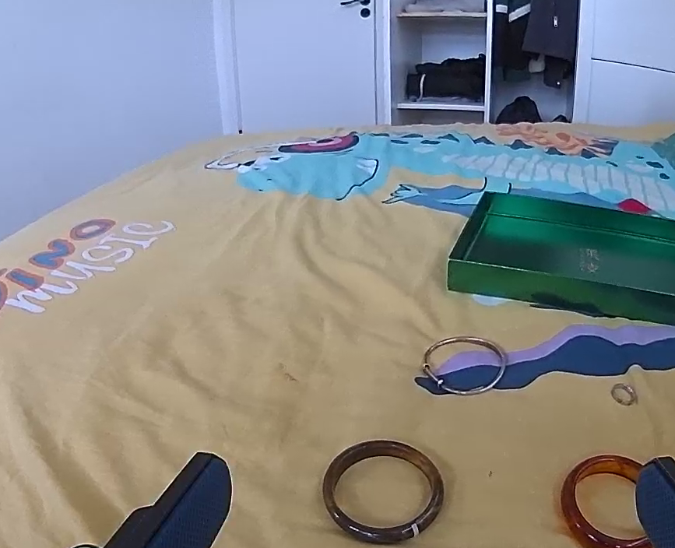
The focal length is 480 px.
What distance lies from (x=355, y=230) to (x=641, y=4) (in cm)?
148.1

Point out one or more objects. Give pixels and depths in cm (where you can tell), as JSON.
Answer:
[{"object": "yellow bedspread", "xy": [128, 409], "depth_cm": 35.1}, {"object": "empty green tray", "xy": [587, 269]}, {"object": "brown bangle", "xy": [382, 491]}]

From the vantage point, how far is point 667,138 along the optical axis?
100.8 cm

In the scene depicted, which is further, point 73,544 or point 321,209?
point 321,209

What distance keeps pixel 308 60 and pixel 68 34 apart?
4.078ft

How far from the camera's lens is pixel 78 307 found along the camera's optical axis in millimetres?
510

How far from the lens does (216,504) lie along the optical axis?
0.095 metres

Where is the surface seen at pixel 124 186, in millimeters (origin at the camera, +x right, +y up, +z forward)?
(-496, 204, 1015)

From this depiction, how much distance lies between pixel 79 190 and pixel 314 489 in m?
1.963

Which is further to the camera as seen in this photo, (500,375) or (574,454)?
(500,375)

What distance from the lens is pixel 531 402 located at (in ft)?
1.064

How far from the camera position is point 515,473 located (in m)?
0.271

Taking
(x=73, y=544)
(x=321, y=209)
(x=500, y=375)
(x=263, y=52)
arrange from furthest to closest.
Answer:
1. (x=263, y=52)
2. (x=321, y=209)
3. (x=500, y=375)
4. (x=73, y=544)

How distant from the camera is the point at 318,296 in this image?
1.605 ft

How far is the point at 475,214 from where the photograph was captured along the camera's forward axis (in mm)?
566

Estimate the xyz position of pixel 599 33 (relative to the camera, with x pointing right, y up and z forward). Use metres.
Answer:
(0.863, 0.878, 1.351)

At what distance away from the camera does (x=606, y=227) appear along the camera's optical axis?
56.3 centimetres

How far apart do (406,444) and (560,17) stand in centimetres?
167.4
